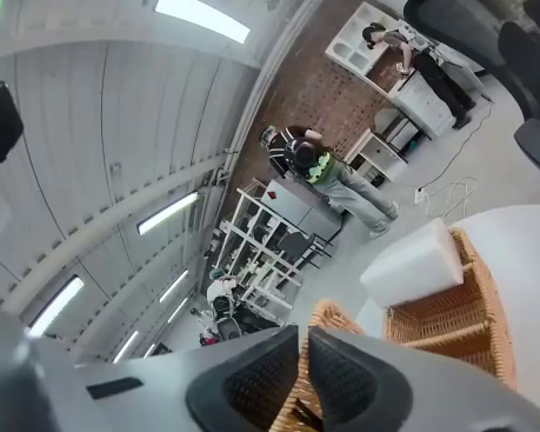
Q1. what depth is the spot at pixel (364, 144) at
(Unit: m) Leave out the unit.
A1. 2.14

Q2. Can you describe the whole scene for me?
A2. This is a tilted view of a large workshop-like room with a white curved ceiling, strip lights and a brick wall. A wicker basket with a white block-like item sits on a white table in front, near dark gripper fingers. Further back, people are standing among desks, chairs and white furniture.

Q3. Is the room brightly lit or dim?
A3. Brightly lit

Q4. Work out how far the white block located at (424, 260) is from the camera's viewpoint. (Unit: m) Leave out the unit.
A4. 0.12

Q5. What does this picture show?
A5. It shows a gripper's tilted view of a wicker basket on a white table, with people and furniture in a large room behind it.

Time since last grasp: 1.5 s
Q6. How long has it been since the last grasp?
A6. 1.5 s

Q7. Camera distance of the spot at pixel (290, 296), in m? Leave out the unit.
A7. 3.24

